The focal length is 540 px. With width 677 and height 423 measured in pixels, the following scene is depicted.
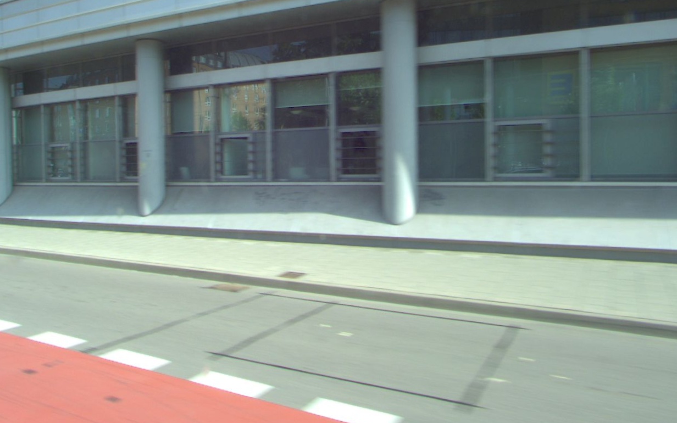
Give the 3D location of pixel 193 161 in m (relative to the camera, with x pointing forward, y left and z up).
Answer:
(12.59, 3.49, 1.15)

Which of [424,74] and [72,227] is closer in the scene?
[424,74]

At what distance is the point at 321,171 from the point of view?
11.3 metres

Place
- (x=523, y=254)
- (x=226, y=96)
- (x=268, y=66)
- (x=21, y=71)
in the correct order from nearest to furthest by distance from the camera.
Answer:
(x=523, y=254)
(x=268, y=66)
(x=226, y=96)
(x=21, y=71)

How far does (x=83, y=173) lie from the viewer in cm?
1408

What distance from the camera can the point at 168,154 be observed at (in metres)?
12.9

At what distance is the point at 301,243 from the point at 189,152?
408 centimetres

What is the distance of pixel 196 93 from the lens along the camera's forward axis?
499 inches

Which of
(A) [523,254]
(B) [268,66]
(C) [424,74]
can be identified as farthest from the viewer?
(B) [268,66]

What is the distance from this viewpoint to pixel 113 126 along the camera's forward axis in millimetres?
13857

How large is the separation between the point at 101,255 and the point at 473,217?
658 centimetres

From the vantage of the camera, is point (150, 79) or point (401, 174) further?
point (150, 79)

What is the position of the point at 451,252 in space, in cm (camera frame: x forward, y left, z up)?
(931, -187, -65)

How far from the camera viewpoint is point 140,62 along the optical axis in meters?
11.9

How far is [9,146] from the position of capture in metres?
14.7

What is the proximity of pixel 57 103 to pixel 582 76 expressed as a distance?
42.6 ft

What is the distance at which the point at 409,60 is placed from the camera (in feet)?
31.7

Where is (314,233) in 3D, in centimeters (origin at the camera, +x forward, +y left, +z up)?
(1033, 47, -39)

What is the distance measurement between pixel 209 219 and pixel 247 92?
141 inches

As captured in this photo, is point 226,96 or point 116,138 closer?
point 226,96

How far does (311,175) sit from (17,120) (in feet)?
33.0

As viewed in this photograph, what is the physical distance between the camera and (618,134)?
30.6 ft

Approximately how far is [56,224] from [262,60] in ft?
22.4
